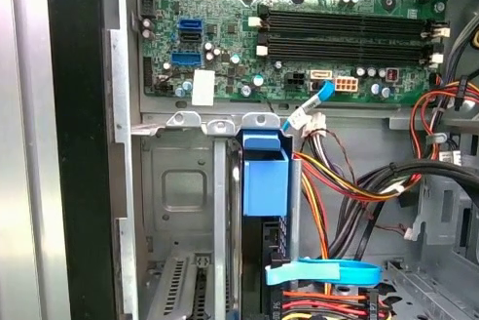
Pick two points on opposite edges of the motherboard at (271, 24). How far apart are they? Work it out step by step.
Physical span ≈ 23.8 cm
Opposite edges: (140, 24), (444, 24)
Apparent span = 444 − 140 = 304 px
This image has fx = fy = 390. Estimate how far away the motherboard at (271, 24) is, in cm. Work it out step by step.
Distance from the camera = focal length × physical span / apparent span = 390 × 23.8 / 304 = 30.5 cm
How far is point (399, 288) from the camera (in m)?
0.321
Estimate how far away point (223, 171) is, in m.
0.182
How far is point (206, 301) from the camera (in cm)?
25.3
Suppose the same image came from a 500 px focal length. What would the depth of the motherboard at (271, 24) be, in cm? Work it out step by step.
Distance from the camera = focal length × physical span / apparent span = 500 × 23.8 / 304 = 39.1 cm
